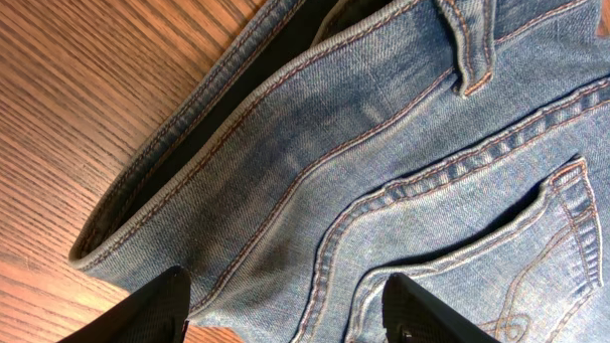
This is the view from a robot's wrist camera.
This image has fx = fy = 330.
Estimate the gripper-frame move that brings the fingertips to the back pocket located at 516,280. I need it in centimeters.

right: 11.4 / down: 4.8 / forward: 4.9

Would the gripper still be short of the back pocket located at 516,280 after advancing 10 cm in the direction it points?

No

